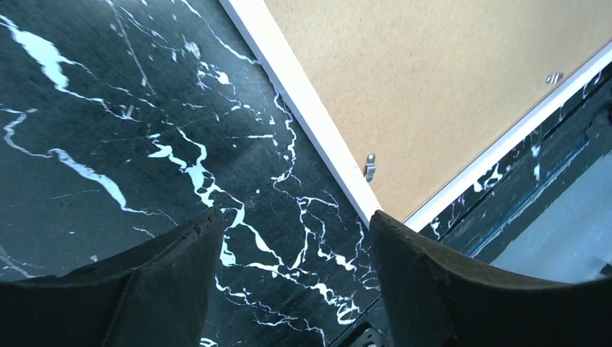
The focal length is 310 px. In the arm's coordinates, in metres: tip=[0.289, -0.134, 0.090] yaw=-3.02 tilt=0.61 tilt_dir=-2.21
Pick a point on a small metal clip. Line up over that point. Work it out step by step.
Small metal clip: pixel (370, 168)
Going straight down, the gripper lands at: (247, 157)
Offset right in the picture ≈ 0.093 m
Offset up in the picture ≈ -0.020 m
Picture right, in the arm's axes = (cos(yaw), sin(yaw)) = (cos(-3.02), sin(-3.02)) = (-0.993, -0.121)
Picture up, in the arm's axes = (-sin(yaw), cos(yaw)) = (0.121, -0.993)
Move = offset right · picture right + offset up · picture up = 0.093 · (-0.993, -0.121) + (-0.020) · (0.121, -0.993) = (-0.095, 0.009) m
Target = tip + move = (0.289, -0.134) + (-0.095, 0.009) = (0.194, -0.125) m
Distance to move = √((-0.095)² + 0.009²) = 0.095 m
Lined up already (within 0.02 m)? 0.095 ≥ 0.02, so no
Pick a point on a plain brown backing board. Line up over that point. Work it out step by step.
Plain brown backing board: pixel (428, 70)
Going straight down, the gripper lands at: (247, 157)
Offset right in the picture ≈ 0.137 m
Offset up in the picture ≈ 0.052 m
Picture right, in the arm's axes = (cos(yaw), sin(yaw)) = (cos(-3.02), sin(-3.02)) = (-0.993, -0.121)
Picture up, in the arm's axes = (-sin(yaw), cos(yaw)) = (0.121, -0.993)
Move = offset right · picture right + offset up · picture up = 0.137 · (-0.993, -0.121) + 0.052 · (0.121, -0.993) = (-0.130, -0.068) m
Target = tip + move = (0.289, -0.134) + (-0.130, -0.068) = (0.159, -0.202) m
Distance to move = √((-0.130)² + (-0.068)²) = 0.147 m
Lined up already (within 0.02 m)? 0.147 ≥ 0.02, so no
